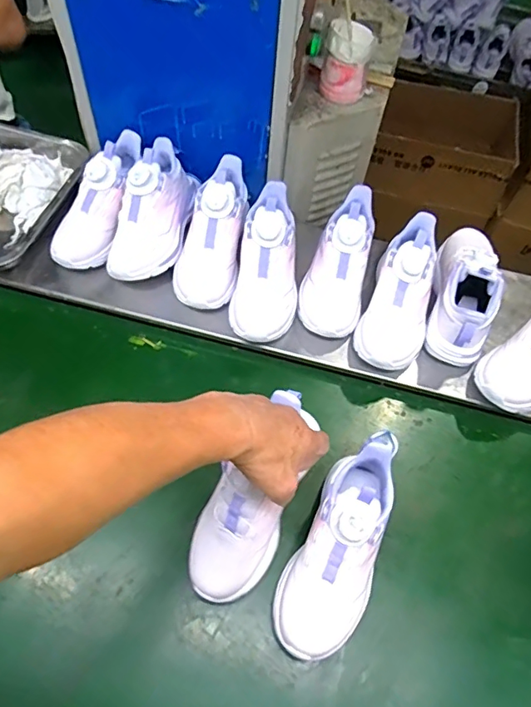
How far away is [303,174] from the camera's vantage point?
2.503 ft

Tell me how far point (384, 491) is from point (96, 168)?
21.92 inches

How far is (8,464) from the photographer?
250mm

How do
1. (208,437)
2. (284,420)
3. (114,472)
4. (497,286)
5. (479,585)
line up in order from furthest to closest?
(497,286) > (479,585) > (284,420) > (208,437) > (114,472)

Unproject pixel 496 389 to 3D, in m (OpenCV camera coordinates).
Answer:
(0.287, 0.045, 0.634)

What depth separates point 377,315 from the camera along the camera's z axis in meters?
0.657

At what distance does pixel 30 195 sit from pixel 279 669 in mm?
713

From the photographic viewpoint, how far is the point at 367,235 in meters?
0.670

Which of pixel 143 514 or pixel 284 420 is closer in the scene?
pixel 284 420

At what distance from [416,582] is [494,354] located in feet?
0.961

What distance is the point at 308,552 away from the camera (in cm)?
51.3

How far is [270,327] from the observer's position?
2.160ft

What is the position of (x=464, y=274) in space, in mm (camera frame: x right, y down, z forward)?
(251, -99, 645)

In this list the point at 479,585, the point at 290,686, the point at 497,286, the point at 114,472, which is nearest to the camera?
the point at 114,472

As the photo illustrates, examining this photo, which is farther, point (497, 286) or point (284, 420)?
point (497, 286)

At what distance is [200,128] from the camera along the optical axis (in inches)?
28.16

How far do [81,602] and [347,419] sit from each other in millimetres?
372

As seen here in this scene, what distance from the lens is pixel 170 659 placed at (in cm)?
52.1

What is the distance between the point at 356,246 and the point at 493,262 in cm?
16.9

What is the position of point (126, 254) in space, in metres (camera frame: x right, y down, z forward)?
(-0.185, -0.133, 0.684)

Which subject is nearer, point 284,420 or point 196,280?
point 284,420

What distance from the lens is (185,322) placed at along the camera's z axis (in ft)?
2.369

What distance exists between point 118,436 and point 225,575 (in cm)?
27.4
